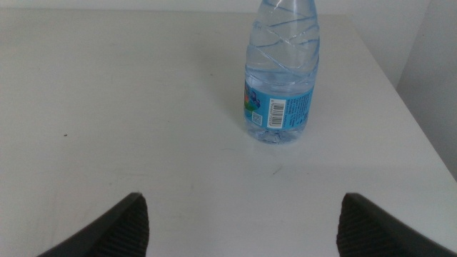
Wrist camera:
[request] remaining gripper advance to the bottle at (x=283, y=47)?
[reply] I'd say 15.7 cm.
[request] Tell me if the tool tip is pointed at the bottle at (x=283, y=47) with no more than 3 cm of miss. Reply YES or NO.
[reply] NO
